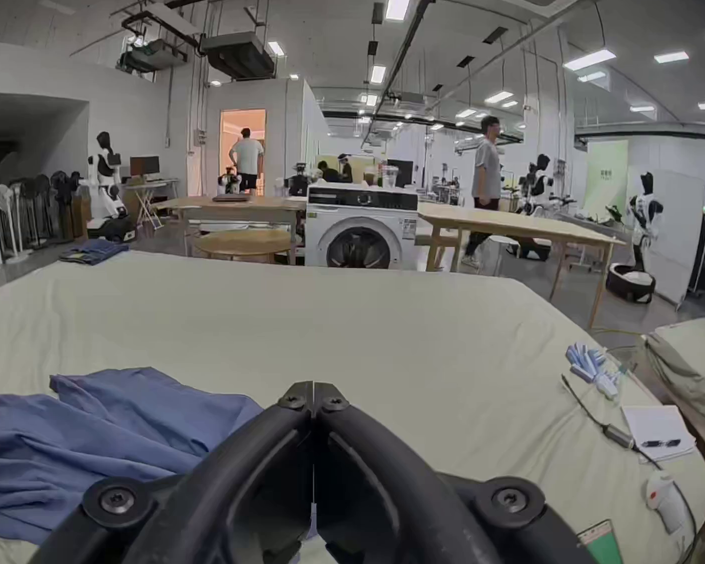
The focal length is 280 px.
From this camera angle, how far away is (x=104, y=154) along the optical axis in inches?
94.50

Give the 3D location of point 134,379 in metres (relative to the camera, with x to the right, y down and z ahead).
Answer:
(-0.354, 0.173, 0.360)

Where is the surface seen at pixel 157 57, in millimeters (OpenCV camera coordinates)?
(-3580, -4294, 3325)

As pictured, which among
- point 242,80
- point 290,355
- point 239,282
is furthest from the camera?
point 242,80

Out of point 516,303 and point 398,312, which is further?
point 516,303

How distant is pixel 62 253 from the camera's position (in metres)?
0.774

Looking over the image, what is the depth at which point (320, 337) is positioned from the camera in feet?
2.027

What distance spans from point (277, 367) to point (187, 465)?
0.255 metres

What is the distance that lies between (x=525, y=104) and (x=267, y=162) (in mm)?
6252

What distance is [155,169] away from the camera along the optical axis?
171.84 inches

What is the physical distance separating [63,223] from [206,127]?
12.846 feet

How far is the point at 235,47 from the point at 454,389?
18.966 feet

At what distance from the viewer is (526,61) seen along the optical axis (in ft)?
14.684

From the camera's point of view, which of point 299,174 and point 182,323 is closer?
point 182,323

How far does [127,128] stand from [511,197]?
27.155 feet

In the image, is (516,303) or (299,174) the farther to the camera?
(299,174)

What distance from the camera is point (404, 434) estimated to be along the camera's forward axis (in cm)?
38.3

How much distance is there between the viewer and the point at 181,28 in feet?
8.638

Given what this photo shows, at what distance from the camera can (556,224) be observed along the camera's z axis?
183.8 cm

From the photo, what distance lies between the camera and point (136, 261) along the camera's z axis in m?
0.914

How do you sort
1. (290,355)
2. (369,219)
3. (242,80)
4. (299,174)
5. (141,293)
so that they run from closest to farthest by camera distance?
(290,355), (141,293), (369,219), (299,174), (242,80)

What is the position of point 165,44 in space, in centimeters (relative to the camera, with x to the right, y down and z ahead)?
(-326.7, -434.1, 311.9)

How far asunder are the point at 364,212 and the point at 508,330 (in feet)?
3.091
